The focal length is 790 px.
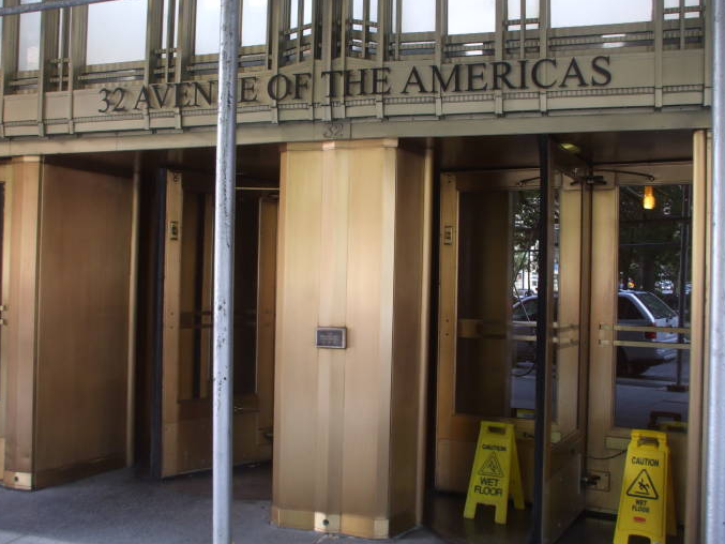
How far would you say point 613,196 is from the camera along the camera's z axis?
6.04 meters

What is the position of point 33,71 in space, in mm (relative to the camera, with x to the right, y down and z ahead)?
(-2723, -1663, 6500)

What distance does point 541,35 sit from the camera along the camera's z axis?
4.98m

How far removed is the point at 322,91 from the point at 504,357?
2.68 meters

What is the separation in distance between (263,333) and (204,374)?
71 cm

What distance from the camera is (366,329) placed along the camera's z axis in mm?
5419

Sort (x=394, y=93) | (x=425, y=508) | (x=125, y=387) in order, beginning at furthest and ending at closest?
(x=125, y=387) → (x=425, y=508) → (x=394, y=93)

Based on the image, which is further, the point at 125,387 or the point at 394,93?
the point at 125,387

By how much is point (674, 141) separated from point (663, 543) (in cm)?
268

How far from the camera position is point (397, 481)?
5439 millimetres

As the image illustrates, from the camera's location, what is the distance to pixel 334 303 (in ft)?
18.0

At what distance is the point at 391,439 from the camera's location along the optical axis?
5360 mm

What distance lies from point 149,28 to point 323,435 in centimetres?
337

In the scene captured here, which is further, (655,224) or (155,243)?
(155,243)

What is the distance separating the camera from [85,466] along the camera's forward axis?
6852mm

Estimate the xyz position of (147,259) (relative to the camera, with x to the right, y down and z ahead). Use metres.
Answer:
(-2.16, -0.12, 7.90)

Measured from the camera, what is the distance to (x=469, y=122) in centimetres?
512

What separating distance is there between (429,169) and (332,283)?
110 centimetres

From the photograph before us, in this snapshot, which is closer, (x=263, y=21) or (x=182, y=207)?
(x=263, y=21)

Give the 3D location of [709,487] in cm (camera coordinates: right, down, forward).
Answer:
(125, 78, 284)

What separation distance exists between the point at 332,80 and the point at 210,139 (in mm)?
1052

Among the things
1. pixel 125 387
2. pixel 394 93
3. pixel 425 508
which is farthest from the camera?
pixel 125 387

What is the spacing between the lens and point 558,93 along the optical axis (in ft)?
16.0
